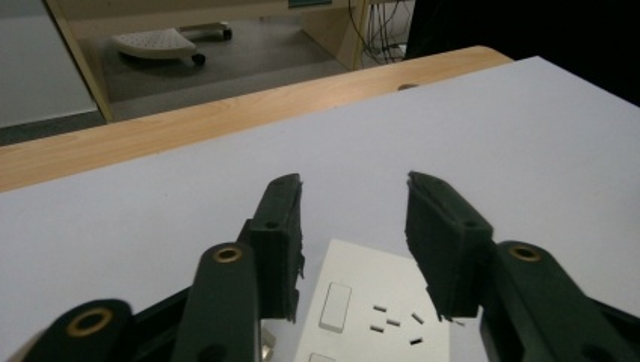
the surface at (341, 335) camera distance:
18.6 cm.
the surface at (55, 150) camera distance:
33.0 cm.
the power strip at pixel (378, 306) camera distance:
19.9 cm.
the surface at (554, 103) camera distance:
44.2 cm.
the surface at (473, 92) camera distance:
44.3 cm.
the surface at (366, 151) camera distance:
33.8 cm.
